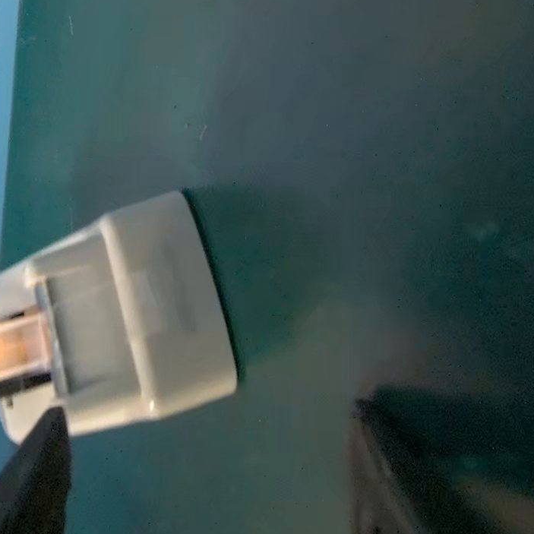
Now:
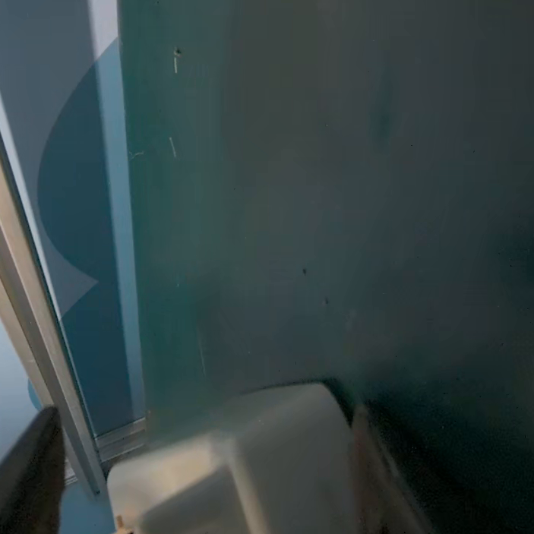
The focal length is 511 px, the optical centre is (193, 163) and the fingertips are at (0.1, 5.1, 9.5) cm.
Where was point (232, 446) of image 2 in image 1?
[106, 218]
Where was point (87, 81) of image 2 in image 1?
out of view
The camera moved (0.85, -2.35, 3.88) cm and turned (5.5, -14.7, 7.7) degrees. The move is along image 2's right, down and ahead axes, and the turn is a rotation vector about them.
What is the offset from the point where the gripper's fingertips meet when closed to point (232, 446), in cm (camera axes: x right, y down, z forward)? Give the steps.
Same point in image 1: (106, 218)
Lens distortion: small
With the camera's turn undone = (106, 218) rotated by (-5.5, 14.7, -7.7) degrees = (249, 270)
Disparity in y = 270 - 446 = -176 px
Pixels from centre = 270 - 163 = 107 px
Depth = (focal length * move down - pixels from centre * move ahead) / disparity = (511 * (-2.35) - 107 * 3.88) / (-176) = (-1200.85 - 415.16) / (-176) = -1616.01 / (-176) = 9.2 cm
Right of the camera: about 0.7 cm
Down from the camera: about 4.8 cm
Offset = (right, down, depth) - fingertips = (0.7, 4.8, 9.2) - (0.1, 5.1, 9.5) = (0.6, -0.3, -0.3) cm
Would the fingertips close on that exact spot? yes
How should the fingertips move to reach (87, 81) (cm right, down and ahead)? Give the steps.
Same point in image 1: out of view, so can't triangulate
Depth by eye: about 32.6 cm
Right of the camera: about -6.7 cm
Down from the camera: about -4.9 cm
Offset = (right, down, depth) - fingertips = (-6.7, -4.9, 32.6) - (0.1, 5.1, 9.5) = (-6.8, -10.0, 23.1) cm
Would the fingertips close on that exact spot? no
